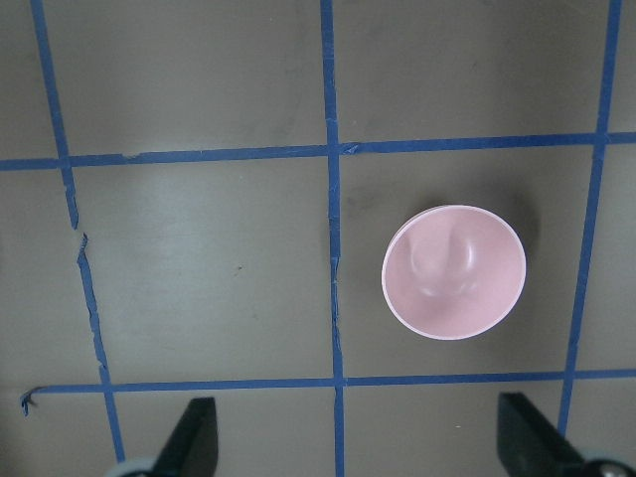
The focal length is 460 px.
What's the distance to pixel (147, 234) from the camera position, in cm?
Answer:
43.5 cm
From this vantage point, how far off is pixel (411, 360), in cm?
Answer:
47.0 cm
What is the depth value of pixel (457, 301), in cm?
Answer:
43.2 cm
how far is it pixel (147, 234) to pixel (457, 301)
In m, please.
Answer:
0.298 m
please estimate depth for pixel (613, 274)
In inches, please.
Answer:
17.4 in
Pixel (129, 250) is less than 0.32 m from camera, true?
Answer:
No
